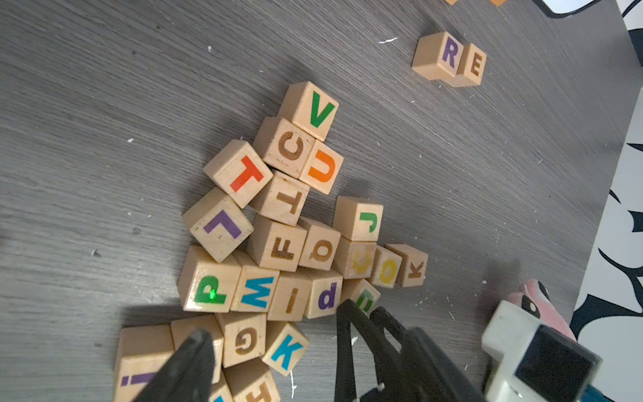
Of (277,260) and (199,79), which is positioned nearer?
(199,79)

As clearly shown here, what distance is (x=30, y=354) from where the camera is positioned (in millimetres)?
164

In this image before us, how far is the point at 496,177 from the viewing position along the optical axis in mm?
414

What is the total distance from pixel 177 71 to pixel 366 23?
6.31 inches

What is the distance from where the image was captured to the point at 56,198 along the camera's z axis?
0.509 ft

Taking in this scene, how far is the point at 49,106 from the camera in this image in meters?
0.145

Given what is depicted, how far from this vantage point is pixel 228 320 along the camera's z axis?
20.3cm

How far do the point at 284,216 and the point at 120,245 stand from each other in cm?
10.3

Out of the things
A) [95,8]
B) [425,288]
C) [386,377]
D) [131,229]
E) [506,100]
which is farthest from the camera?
[506,100]

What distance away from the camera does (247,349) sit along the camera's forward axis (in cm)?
21.2

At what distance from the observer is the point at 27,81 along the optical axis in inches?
5.44

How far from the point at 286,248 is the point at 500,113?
33.3cm

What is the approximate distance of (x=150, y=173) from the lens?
0.179 metres

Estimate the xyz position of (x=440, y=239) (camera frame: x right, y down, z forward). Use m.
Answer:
(0.136, 0.040, 0.368)

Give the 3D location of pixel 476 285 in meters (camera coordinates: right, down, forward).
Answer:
(0.203, 0.103, 0.432)

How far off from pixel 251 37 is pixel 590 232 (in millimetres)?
773

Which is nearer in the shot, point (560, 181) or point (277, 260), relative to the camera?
point (277, 260)

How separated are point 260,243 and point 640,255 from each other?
84.4cm

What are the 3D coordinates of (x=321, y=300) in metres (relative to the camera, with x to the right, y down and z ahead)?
(-0.001, 0.071, 0.241)

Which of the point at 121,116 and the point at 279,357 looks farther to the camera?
the point at 279,357

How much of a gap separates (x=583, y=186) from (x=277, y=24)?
2.138 feet

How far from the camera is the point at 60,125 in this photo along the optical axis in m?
0.149

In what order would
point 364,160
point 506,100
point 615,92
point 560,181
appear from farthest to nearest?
point 615,92 → point 560,181 → point 506,100 → point 364,160
